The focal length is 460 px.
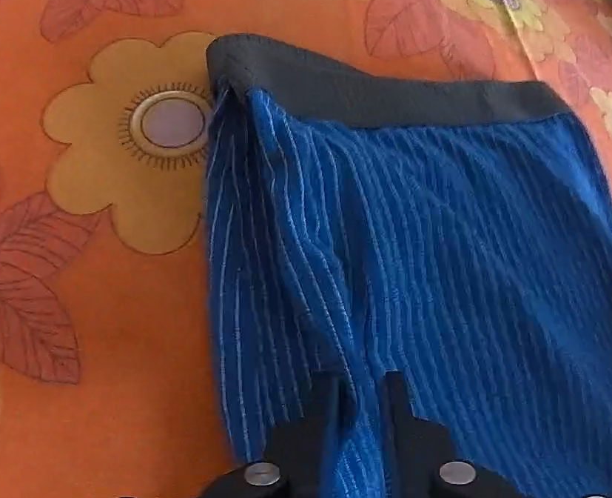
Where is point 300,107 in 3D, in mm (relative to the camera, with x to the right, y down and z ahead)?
(-3, -52, 162)

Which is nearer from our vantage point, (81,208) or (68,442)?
(68,442)

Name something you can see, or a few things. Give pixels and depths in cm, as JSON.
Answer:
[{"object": "dark grey waistband", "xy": [368, 93], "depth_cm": 17.8}]

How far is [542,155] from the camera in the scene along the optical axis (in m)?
0.183

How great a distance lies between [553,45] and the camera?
288 mm

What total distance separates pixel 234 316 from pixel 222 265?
1.6cm

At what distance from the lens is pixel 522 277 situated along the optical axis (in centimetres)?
16.1

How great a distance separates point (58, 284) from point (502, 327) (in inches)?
5.86

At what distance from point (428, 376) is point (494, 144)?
10.7 cm

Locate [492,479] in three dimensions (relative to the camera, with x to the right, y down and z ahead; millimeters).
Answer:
(33, 41, 69)

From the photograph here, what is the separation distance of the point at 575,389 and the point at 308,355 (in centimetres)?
10.0

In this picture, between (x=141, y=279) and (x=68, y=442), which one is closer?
(x=68, y=442)

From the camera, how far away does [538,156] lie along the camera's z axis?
18.1 cm

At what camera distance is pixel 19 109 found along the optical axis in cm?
14.9

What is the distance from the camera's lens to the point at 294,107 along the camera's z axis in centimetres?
16.1

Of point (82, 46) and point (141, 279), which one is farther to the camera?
point (82, 46)

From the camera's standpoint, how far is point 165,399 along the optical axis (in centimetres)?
12.5

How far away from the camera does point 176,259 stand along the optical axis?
0.143 meters
